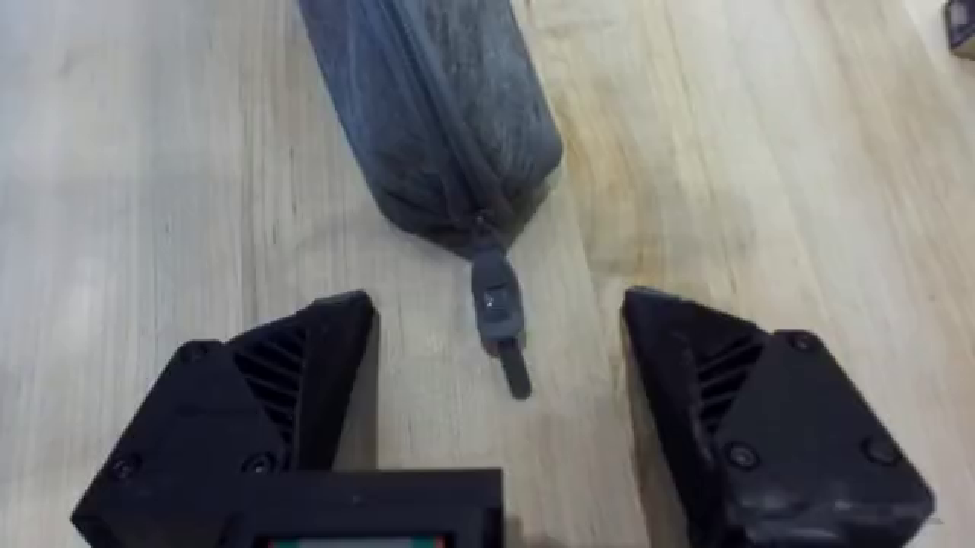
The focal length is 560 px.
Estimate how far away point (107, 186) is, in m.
0.23
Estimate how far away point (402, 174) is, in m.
0.19
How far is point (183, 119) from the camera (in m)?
0.24
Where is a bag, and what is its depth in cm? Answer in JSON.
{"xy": [445, 114], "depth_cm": 15.9}
